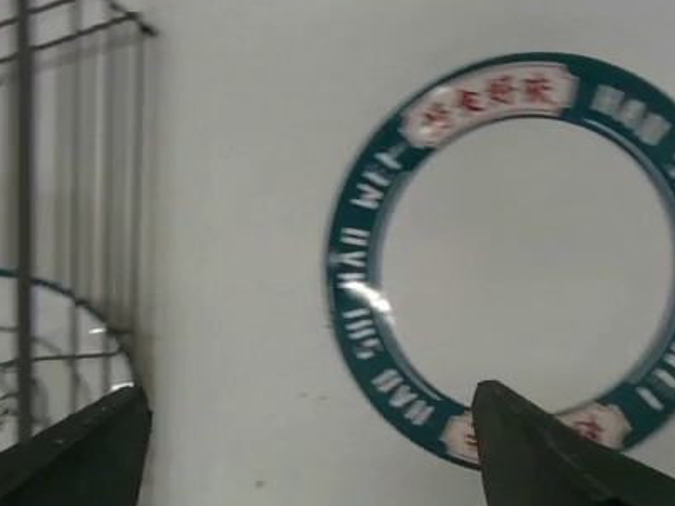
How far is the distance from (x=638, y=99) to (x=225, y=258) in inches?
8.97

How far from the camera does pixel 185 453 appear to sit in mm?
390

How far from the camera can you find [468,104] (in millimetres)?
304

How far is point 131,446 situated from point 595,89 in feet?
0.749

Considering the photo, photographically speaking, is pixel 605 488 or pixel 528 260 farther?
pixel 528 260

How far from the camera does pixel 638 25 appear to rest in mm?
278

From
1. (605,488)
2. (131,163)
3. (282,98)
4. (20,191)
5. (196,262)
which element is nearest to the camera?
(605,488)

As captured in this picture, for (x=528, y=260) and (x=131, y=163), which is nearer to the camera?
(x=528, y=260)

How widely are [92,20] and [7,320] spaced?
217 millimetres

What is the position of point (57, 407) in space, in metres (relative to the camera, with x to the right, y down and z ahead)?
(-0.163, 0.090, 0.376)

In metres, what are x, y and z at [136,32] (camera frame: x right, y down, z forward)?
(-0.129, -0.141, 0.436)

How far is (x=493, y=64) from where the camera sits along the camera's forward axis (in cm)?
29.4

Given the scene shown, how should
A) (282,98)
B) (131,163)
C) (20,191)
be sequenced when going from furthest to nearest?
(131,163), (282,98), (20,191)

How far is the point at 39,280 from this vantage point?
0.366m

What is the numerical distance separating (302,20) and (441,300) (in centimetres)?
17.2

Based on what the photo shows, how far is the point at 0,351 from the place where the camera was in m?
0.363

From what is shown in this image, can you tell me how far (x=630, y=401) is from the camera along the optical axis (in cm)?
25.6

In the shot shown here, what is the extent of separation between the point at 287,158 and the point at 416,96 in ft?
0.279

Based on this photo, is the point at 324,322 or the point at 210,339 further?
the point at 210,339

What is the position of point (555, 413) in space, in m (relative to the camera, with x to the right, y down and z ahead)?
(0.092, 0.068, 0.275)

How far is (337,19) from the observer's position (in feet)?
1.167

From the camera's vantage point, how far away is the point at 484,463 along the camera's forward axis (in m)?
0.135

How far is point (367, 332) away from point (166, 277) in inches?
5.89
